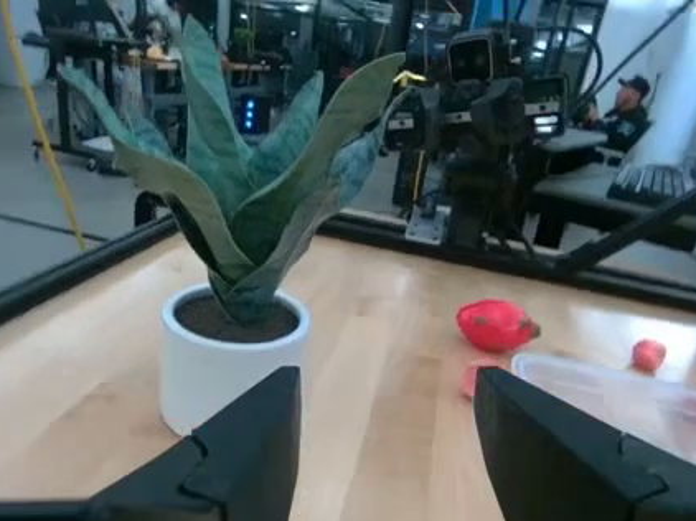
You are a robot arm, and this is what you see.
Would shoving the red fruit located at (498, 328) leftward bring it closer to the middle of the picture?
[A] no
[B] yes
B

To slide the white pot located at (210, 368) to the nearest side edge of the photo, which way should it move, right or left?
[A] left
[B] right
A

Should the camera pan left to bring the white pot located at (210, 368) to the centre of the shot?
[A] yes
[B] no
A

